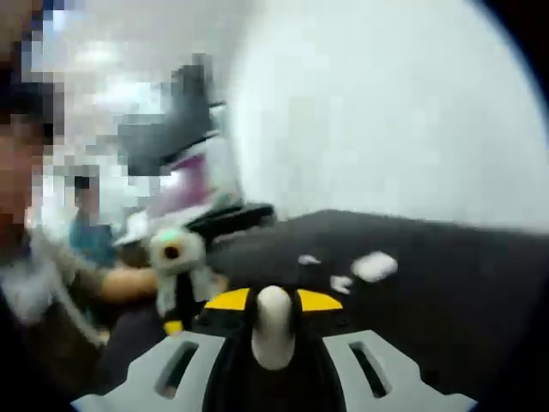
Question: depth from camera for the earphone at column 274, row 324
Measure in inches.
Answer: Looks like 3.7 in.

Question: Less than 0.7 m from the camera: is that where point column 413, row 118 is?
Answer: yes

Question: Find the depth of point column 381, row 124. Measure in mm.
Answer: Looks like 395 mm.

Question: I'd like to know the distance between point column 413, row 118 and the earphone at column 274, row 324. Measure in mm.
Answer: Roughly 478 mm.

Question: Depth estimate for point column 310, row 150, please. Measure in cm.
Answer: 75.7 cm.

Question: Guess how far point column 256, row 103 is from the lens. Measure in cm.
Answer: About 117.0 cm from the camera.

